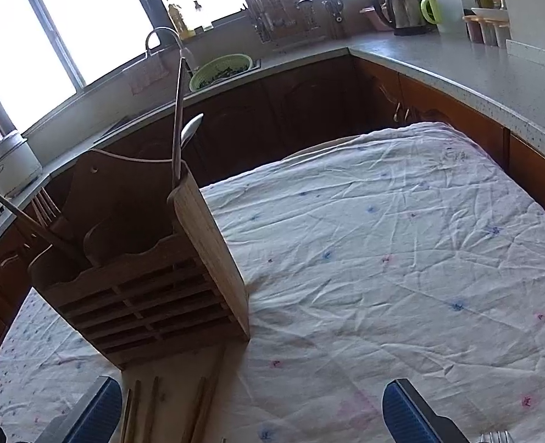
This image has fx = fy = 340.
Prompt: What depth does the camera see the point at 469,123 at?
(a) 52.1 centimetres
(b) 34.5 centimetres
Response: a

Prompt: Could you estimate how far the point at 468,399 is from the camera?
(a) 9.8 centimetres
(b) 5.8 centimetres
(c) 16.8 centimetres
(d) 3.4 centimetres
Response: c

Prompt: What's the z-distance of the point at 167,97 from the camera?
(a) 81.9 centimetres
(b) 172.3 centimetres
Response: b

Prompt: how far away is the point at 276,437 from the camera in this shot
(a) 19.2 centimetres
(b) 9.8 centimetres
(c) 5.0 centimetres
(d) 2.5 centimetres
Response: a

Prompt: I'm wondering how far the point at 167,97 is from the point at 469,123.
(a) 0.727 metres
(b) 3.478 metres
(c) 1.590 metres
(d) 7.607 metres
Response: c

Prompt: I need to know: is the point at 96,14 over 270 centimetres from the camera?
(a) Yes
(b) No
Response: b

